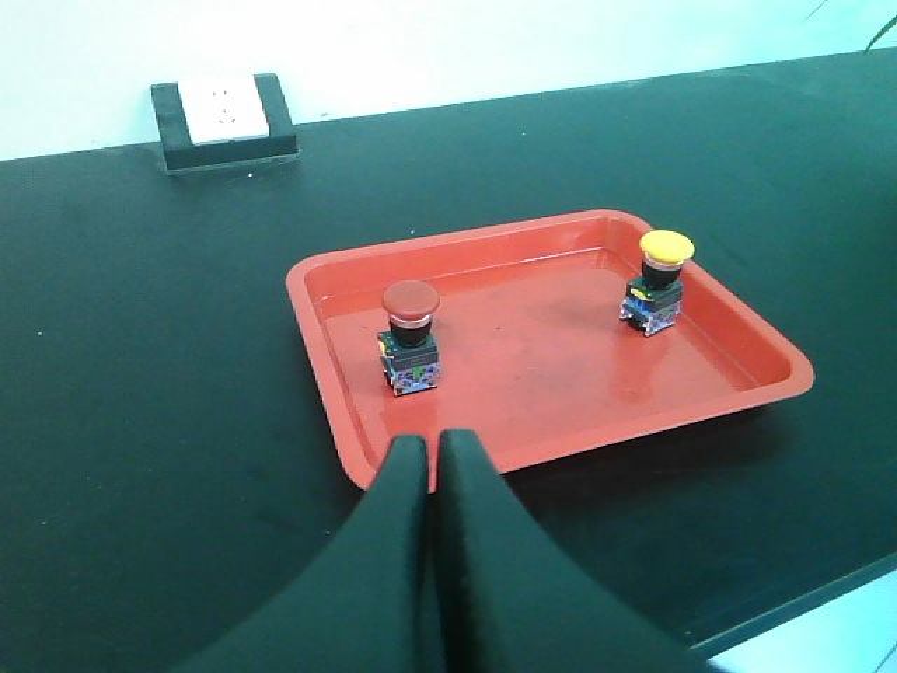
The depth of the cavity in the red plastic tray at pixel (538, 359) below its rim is 1.2 inches.
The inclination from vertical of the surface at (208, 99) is 60 degrees.
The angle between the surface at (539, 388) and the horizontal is 0 degrees.
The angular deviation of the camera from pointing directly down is 51 degrees.
